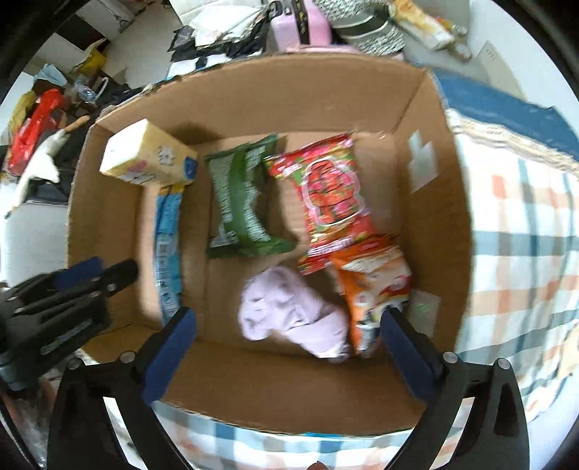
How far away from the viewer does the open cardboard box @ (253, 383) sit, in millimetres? 153 mm.
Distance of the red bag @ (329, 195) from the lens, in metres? That's 0.181 m.
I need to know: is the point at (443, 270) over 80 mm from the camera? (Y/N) Y
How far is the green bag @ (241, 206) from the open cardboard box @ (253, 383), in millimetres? Approximately 144 mm.
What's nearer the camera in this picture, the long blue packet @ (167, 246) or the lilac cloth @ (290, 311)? The lilac cloth is closest.
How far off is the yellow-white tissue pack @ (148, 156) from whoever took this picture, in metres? About 0.156 m.
